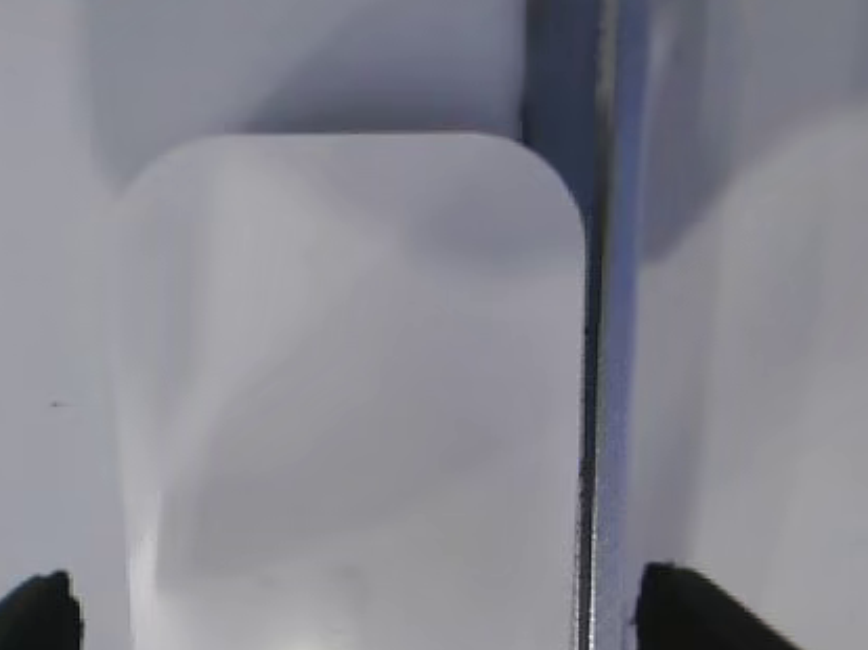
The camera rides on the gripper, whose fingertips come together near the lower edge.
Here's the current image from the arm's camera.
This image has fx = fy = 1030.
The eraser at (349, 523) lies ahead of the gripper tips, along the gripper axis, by 1.0 inches.
